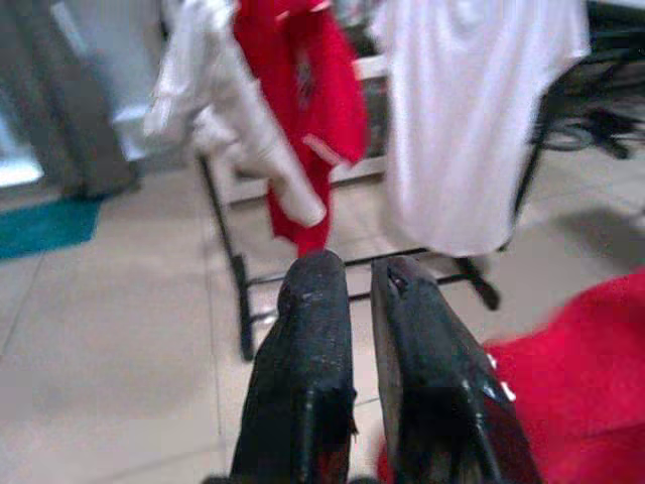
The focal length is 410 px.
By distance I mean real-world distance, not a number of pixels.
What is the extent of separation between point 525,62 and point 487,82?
0.077m

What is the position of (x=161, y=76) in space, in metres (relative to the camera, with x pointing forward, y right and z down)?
(0.691, -0.277, -0.287)

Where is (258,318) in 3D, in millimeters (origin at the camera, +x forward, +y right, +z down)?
(1065, -171, 191)

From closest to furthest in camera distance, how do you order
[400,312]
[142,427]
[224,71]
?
[400,312]
[224,71]
[142,427]

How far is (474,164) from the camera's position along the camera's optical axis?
0.937 m

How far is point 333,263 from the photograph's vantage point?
0.281ft

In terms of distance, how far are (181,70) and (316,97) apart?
223 mm

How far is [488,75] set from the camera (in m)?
0.828

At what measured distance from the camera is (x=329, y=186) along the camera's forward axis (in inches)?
33.21

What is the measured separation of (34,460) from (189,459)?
321 millimetres

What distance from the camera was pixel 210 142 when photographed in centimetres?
75.9

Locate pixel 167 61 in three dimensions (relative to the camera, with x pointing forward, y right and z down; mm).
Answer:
(669, -258, -303)

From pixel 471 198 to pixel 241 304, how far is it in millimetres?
641

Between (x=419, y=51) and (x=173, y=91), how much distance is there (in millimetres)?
515

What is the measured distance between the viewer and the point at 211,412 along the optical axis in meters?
0.891

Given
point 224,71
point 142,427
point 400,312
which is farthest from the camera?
point 142,427

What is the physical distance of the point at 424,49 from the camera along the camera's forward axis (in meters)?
0.861

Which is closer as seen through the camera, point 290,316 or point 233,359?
point 290,316

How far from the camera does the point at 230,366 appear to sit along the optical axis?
966 mm

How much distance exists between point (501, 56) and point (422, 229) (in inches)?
18.12

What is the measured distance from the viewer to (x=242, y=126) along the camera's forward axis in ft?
2.315

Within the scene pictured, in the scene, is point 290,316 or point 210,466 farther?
point 210,466

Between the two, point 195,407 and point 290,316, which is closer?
point 290,316
